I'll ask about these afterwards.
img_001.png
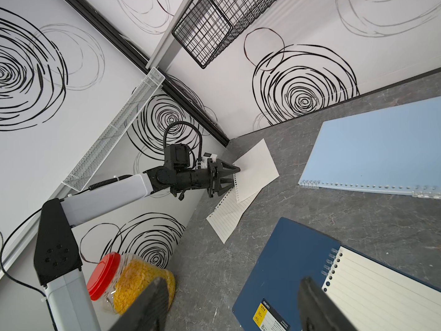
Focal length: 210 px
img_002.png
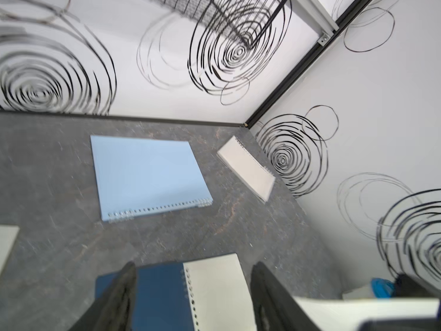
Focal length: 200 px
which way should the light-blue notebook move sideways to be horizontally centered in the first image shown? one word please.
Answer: left
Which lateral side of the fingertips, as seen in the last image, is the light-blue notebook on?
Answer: left
